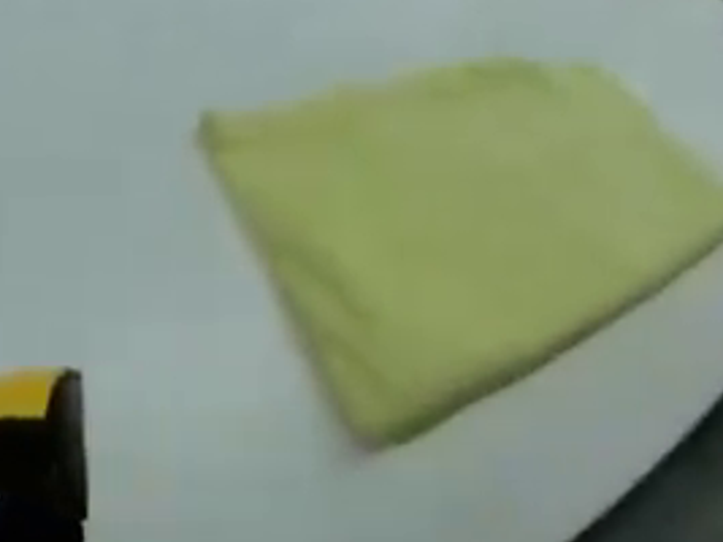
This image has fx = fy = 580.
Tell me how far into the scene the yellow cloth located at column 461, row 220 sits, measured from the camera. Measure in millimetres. 345 mm, roughly.
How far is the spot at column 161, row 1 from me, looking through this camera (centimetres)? Maybe 42.3 cm.
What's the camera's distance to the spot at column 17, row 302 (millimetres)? Around 258 mm.
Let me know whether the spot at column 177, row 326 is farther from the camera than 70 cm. No
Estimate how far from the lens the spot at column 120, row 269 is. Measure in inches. The spot at column 120, row 269 sits about 11.2 in away.
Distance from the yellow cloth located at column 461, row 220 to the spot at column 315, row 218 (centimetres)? I'd say 8.9 cm.
